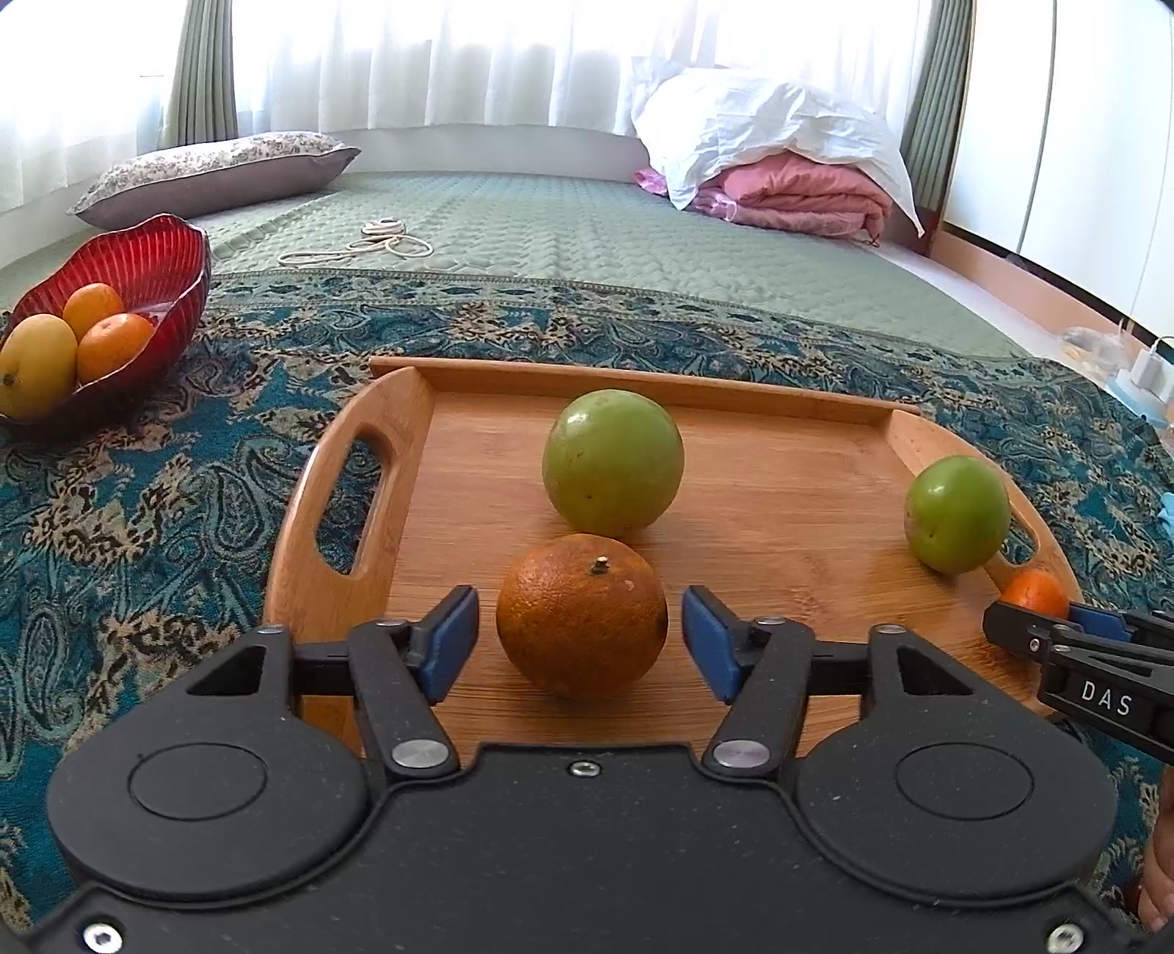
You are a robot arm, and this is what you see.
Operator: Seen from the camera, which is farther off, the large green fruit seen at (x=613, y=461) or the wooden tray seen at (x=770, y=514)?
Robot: wooden tray
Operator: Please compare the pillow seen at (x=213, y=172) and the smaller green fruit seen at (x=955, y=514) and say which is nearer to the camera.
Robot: smaller green fruit
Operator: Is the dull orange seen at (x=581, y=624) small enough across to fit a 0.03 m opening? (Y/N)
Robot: N.
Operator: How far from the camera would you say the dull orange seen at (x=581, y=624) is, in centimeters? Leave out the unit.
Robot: 15
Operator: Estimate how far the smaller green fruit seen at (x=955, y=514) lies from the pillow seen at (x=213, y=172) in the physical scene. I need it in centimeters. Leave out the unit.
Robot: 131
